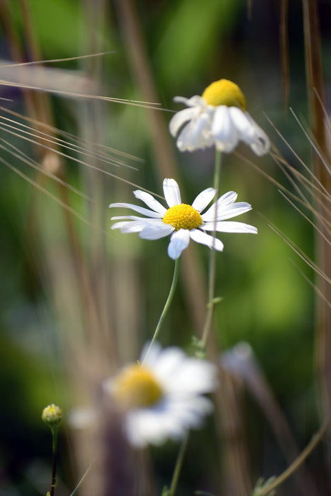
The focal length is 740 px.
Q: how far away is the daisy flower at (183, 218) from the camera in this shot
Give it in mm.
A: I'd estimate 161 millimetres.
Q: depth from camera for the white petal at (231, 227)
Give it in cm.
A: Roughly 15.2 centimetres from the viewpoint.
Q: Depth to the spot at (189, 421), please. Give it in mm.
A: Approximately 135 millimetres.
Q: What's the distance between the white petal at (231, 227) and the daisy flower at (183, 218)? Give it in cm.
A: Best guess: 1.4 centimetres.
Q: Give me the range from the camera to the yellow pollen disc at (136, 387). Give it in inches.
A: Maybe 5.6 inches.
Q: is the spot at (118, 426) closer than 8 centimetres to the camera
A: No.
